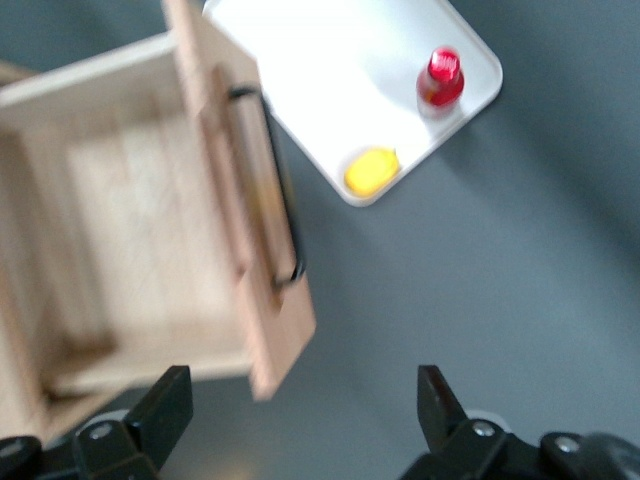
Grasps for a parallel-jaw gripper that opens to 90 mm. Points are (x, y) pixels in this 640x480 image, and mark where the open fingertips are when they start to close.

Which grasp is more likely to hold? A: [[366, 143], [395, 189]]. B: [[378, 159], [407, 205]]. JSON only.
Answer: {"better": "A", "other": "finger_hits_object"}

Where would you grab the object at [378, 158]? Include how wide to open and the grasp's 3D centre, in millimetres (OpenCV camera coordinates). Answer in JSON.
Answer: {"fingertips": [[357, 151], [388, 192]], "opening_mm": 73, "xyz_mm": [70, -100, 559]}

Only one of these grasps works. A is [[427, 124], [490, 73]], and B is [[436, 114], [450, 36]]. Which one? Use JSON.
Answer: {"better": "B", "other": "misses"}

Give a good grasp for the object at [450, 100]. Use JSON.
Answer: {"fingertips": [[430, 40], [454, 109]]}

